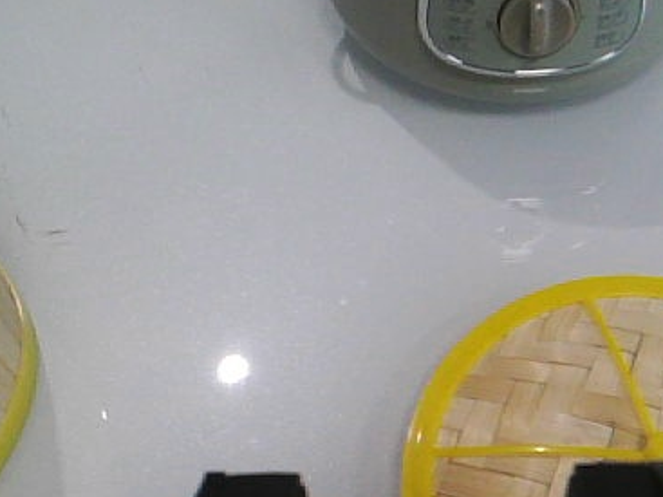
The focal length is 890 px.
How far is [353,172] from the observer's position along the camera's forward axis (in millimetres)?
531

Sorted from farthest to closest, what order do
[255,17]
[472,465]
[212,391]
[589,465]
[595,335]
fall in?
[255,17]
[212,391]
[595,335]
[472,465]
[589,465]

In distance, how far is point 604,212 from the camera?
497 millimetres

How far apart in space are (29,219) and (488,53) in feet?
0.903

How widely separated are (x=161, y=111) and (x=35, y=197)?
9.4 centimetres

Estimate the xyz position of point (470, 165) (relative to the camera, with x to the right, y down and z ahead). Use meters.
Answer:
(0.083, -0.050, 0.527)

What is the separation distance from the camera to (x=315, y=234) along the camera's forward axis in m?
0.505

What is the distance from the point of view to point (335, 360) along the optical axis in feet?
1.494

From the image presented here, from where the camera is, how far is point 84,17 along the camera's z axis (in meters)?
0.637

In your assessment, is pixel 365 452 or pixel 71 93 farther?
pixel 71 93

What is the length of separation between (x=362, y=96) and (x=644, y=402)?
274 mm

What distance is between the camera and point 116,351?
0.471 m

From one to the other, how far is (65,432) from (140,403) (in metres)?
0.036

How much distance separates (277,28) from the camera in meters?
0.616

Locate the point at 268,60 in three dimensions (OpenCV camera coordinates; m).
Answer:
(-0.040, -0.122, 0.597)

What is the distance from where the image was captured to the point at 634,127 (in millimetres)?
533

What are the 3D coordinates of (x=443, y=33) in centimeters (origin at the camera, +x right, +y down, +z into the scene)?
(6.1, -11.7, 48.8)

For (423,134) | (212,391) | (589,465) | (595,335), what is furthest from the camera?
(423,134)

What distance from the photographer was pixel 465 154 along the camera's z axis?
1.746 ft

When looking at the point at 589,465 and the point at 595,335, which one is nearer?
the point at 589,465

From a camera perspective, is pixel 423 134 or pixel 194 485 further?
pixel 423 134

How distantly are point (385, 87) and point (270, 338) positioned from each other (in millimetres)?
195

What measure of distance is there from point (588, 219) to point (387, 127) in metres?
0.137
